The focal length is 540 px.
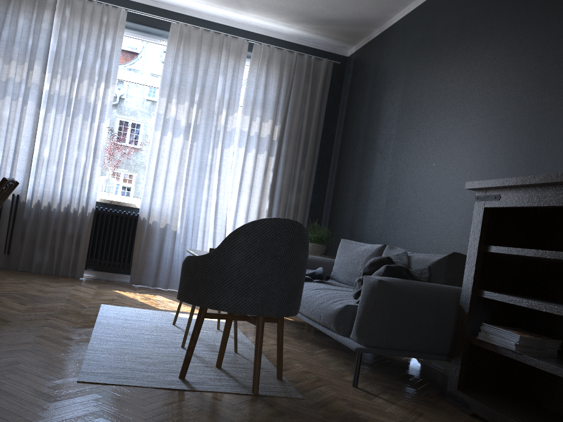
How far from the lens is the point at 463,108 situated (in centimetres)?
392

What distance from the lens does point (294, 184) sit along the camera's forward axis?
6061 millimetres

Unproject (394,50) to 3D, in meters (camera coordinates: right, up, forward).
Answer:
(1.08, 1.52, 5.23)

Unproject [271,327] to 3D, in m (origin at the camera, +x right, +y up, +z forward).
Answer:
(-0.08, -0.93, 4.33)

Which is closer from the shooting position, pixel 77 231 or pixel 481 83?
pixel 481 83

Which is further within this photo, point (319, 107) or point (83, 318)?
point (319, 107)

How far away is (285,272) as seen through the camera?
2492 millimetres

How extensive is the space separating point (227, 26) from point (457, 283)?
4105 millimetres

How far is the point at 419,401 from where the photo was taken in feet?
9.06

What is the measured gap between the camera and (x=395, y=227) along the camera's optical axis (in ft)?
15.1

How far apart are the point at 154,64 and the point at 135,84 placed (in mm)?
311

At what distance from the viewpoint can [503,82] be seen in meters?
3.53

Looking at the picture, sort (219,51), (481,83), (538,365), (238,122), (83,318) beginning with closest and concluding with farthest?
1. (538,365)
2. (83,318)
3. (481,83)
4. (219,51)
5. (238,122)

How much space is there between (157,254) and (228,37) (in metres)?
2.42

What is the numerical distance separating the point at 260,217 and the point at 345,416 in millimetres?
3738

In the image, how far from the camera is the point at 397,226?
4584 mm

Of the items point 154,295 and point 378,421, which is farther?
point 154,295

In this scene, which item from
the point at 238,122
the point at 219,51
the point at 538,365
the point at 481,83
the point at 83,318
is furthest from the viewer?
the point at 238,122

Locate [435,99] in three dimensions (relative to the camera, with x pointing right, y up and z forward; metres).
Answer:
(1.22, 0.88, 4.34)

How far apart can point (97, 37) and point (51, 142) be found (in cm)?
115

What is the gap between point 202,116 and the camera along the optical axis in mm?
5816

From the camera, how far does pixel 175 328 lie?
366 cm

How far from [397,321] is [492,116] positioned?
162 cm
